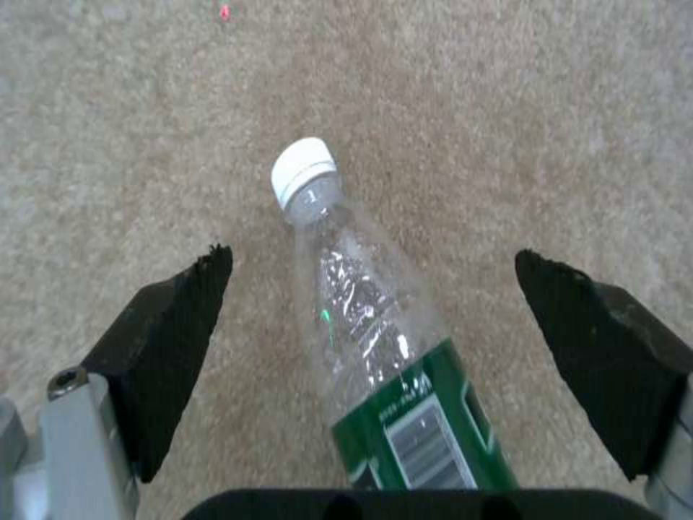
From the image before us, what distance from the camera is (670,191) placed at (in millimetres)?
215

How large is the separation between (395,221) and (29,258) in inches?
7.46

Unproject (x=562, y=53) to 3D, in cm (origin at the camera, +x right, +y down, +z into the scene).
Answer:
(14.0, -10.2, 22.5)

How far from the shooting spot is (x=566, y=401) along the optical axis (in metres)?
0.19

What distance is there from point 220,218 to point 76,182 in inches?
3.02

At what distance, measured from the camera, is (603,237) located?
0.20 meters

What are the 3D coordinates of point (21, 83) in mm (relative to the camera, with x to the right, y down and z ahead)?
(-178, -73, 190)

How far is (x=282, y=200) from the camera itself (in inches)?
6.51

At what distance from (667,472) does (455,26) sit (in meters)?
0.21

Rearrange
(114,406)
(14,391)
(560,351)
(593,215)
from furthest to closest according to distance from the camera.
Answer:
(593,215) > (14,391) > (560,351) > (114,406)

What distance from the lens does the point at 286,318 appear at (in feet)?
0.60

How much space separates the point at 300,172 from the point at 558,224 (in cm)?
15.2

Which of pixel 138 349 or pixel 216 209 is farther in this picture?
pixel 216 209

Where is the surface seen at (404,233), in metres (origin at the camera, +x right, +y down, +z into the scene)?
(0.032, -0.012, 0.195)

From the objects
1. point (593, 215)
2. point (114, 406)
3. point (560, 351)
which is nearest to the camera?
point (114, 406)

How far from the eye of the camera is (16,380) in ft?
0.54

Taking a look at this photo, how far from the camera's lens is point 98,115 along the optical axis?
19.1 cm

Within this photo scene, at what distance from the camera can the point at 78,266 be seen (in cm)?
17.7

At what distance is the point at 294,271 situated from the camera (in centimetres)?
18.5

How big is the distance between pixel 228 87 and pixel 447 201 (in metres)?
0.14

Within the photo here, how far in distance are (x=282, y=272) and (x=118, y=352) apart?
0.368ft

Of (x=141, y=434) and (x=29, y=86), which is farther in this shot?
(x=29, y=86)

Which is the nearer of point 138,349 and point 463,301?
point 138,349
